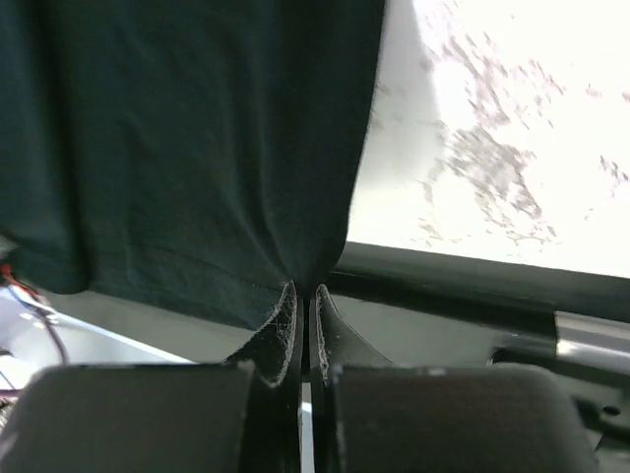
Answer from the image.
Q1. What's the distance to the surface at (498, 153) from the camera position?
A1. 0.148 meters

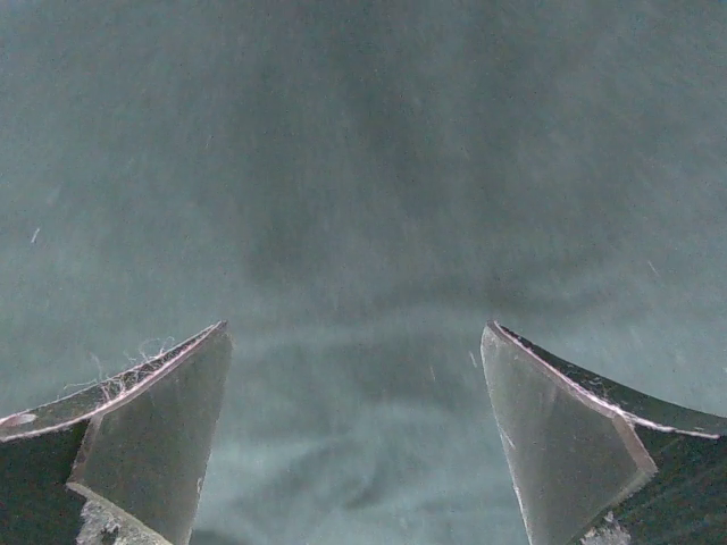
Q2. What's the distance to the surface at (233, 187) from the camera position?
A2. 0.146 meters

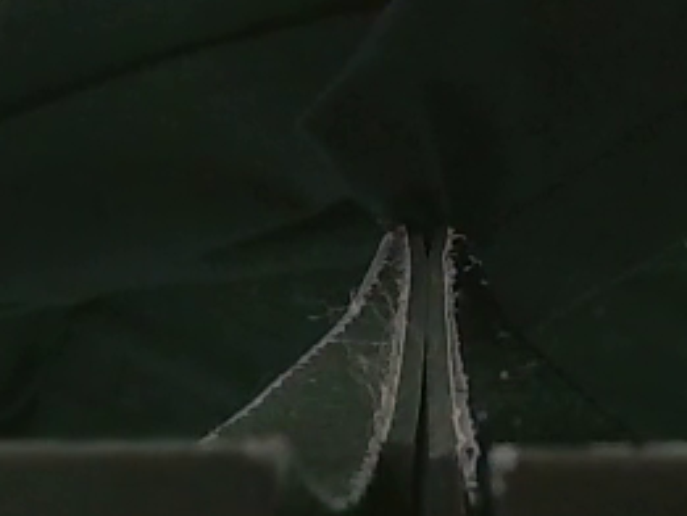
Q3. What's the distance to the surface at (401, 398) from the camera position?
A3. 0.090 meters

